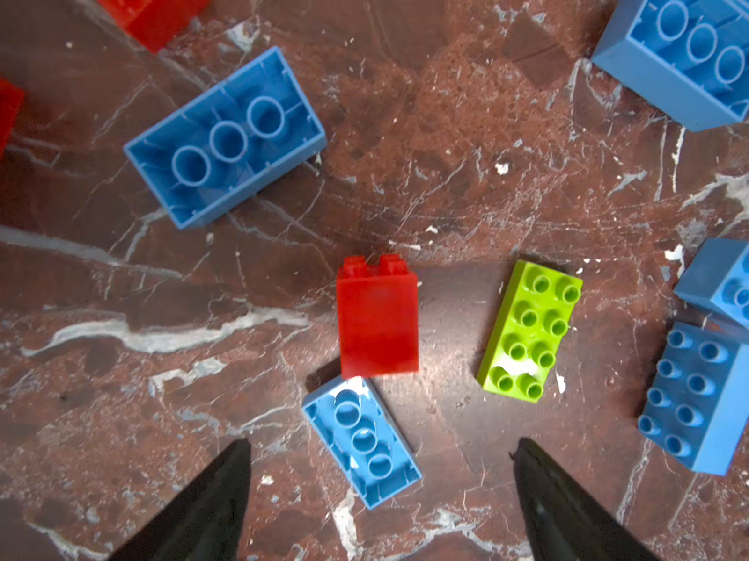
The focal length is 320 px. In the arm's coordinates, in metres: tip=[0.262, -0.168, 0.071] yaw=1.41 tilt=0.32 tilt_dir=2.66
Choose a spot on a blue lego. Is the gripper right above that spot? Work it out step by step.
Blue lego: at (361, 447)
Where the gripper would land: (366, 376)
Error right in the image ≈ -0.003 m
Error up in the image ≈ -0.037 m
Image right, in the arm's axes = (cos(yaw), sin(yaw)) = (cos(1.41), sin(1.41)) = (0.160, 0.987)
Image up, in the arm's axes = (-sin(yaw), cos(yaw)) = (-0.987, 0.160)
Move = error right * image right + error up * image up = -0.003 * (0.160, 0.987) + (-0.037) * (-0.987, 0.160) = (0.036, -0.009) m
New position = tip + move = (0.262, -0.168) + (0.036, -0.009) = (0.298, -0.177) m
Length of the move = sqrt(0.036^2 + (-0.009)^2) = 0.037 m
Lined up (within 0.02 m)? 0.037 >= 0.02, so no
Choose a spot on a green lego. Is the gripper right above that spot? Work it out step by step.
Green lego: at (530, 330)
Where the gripper would land: (366, 376)
Error right in the image ≈ 0.080 m
Error up in the image ≈ 0.017 m
Image right, in the arm's axes = (cos(yaw), sin(yaw)) = (cos(1.41), sin(1.41)) = (0.160, 0.987)
Image up, in the arm's axes = (-sin(yaw), cos(yaw)) = (-0.987, 0.160)
Move = error right * image right + error up * image up = 0.080 * (0.160, 0.987) + 0.017 * (-0.987, 0.160) = (-0.004, 0.082) m
New position = tip + move = (0.262, -0.168) + (-0.004, 0.082) = (0.258, -0.086) m
Length of the move = sqrt((-0.004)^2 + 0.082^2) = 0.082 m
Lined up (within 0.02 m)? 0.082 >= 0.02, so no
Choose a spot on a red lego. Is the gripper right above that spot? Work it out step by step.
Red lego: at (378, 320)
Where the gripper would land: (366, 376)
Error right in the image ≈ 0.003 m
Error up in the image ≈ 0.030 m
Image right, in the arm's axes = (cos(yaw), sin(yaw)) = (cos(1.41), sin(1.41)) = (0.160, 0.987)
Image up, in the arm's axes = (-sin(yaw), cos(yaw)) = (-0.987, 0.160)
Move = error right * image right + error up * image up = 0.003 * (0.160, 0.987) + 0.030 * (-0.987, 0.160) = (-0.029, 0.008) m
New position = tip + move = (0.262, -0.168) + (-0.029, 0.008) = (0.233, -0.160) m
Length of the move = sqrt((-0.029)^2 + 0.008^2) = 0.030 m
Lined up (within 0.02 m)? 0.030 >= 0.02, so no
